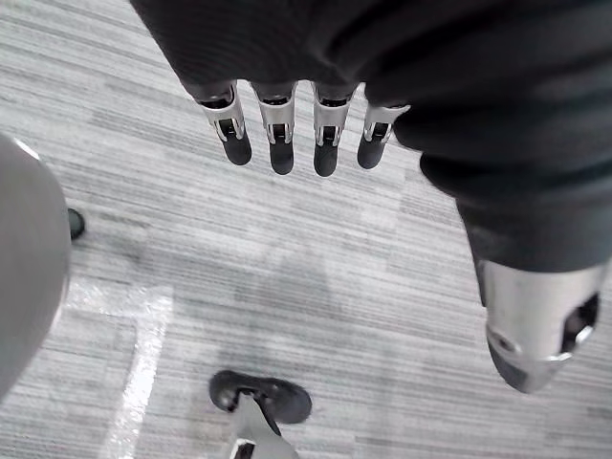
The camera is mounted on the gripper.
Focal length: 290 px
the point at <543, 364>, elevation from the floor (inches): 19.3
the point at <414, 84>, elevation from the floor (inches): 20.5
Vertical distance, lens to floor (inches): 22.6
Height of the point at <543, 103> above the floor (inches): 21.0
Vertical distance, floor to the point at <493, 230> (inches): 20.1
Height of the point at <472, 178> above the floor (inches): 20.3
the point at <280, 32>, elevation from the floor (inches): 20.2
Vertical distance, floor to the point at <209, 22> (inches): 20.1
